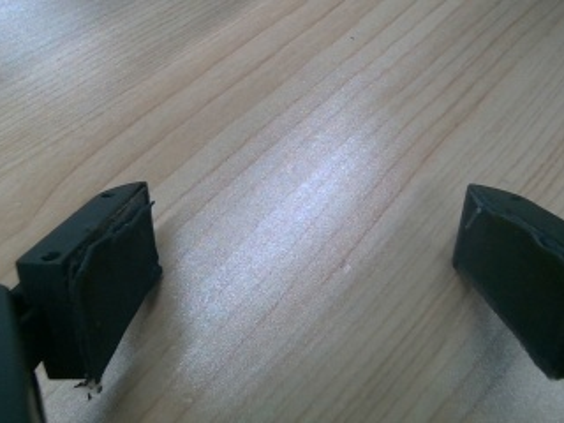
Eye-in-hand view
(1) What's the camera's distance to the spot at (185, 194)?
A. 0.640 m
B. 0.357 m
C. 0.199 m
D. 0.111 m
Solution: D
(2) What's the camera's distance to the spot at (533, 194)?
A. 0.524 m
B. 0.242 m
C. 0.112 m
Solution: C
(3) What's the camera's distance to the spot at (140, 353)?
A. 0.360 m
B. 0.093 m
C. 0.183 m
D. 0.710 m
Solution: B
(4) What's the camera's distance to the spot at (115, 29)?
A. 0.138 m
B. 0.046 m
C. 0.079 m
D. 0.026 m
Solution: A
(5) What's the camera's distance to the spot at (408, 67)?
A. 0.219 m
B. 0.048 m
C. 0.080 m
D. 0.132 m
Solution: D
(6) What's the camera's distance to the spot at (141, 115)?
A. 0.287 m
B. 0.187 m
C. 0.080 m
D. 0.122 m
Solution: D
